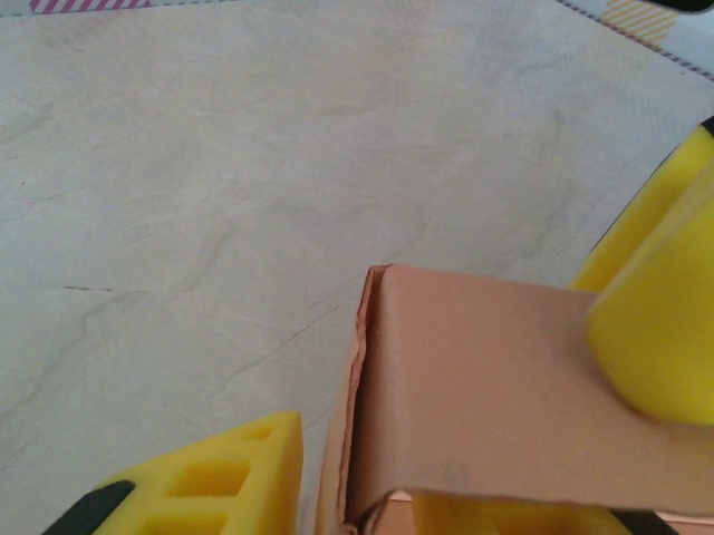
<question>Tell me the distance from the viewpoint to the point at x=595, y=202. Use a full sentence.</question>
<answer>The point at x=595, y=202 has a depth from the camera of 0.273 m.</answer>
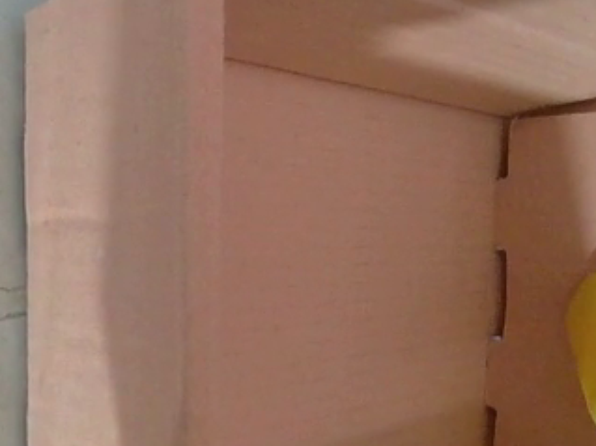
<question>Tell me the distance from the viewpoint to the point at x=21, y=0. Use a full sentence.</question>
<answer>The point at x=21, y=0 has a depth from the camera of 0.115 m.</answer>
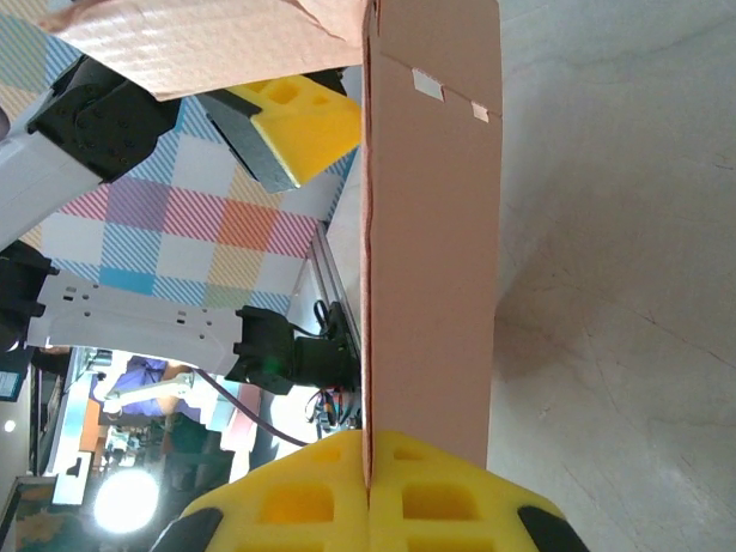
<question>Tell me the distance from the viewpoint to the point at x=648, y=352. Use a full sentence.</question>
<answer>The point at x=648, y=352 has a depth from the camera of 0.241 m.</answer>
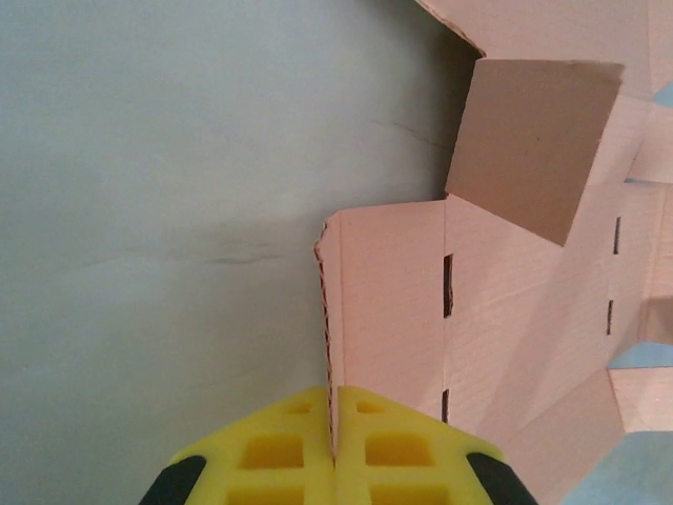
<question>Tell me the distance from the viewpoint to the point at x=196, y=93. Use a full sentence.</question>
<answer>The point at x=196, y=93 has a depth from the camera of 0.085 m.</answer>
